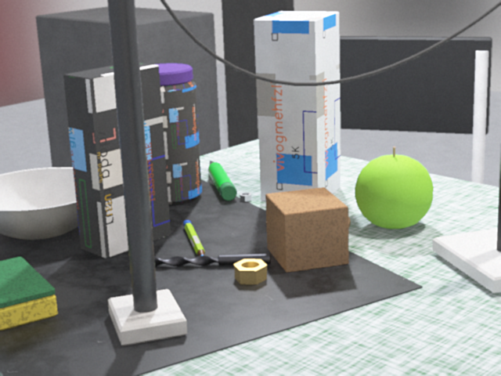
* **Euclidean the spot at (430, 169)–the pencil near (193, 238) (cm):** 328.6
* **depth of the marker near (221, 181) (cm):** 103.8
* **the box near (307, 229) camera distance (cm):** 80.8
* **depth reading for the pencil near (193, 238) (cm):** 88.8
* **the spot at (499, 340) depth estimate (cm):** 67.8
